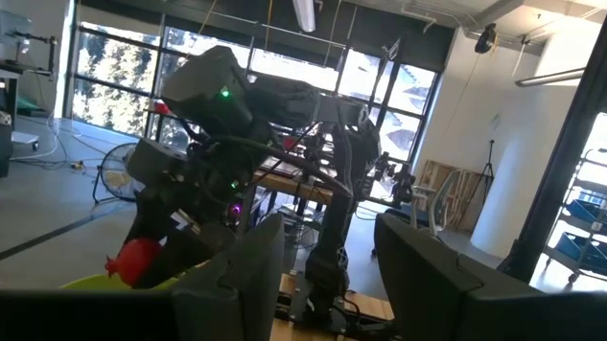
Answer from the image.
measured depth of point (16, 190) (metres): 2.80
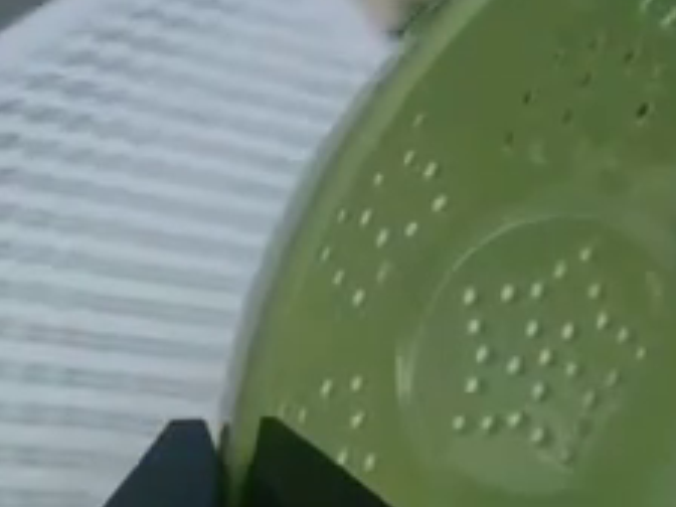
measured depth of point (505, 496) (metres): 0.16
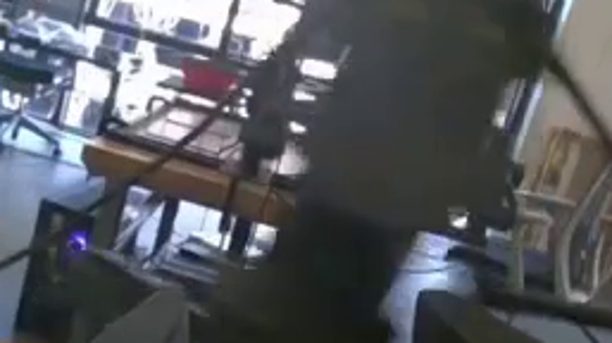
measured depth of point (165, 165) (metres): 1.93
